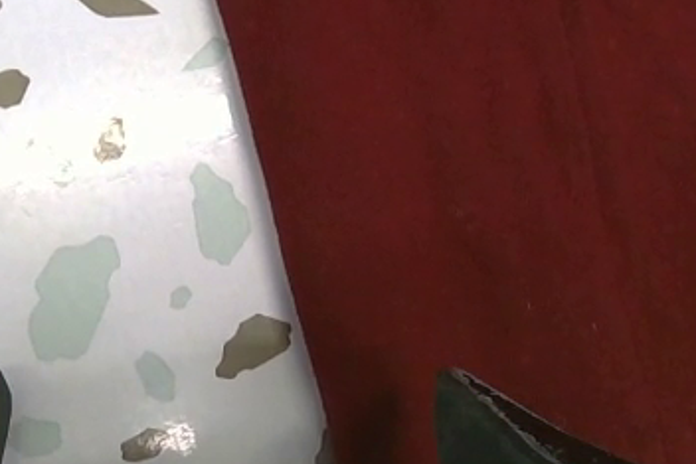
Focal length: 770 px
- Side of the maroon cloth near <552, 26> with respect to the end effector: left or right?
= right
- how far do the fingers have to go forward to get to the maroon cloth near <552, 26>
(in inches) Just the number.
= 3.6
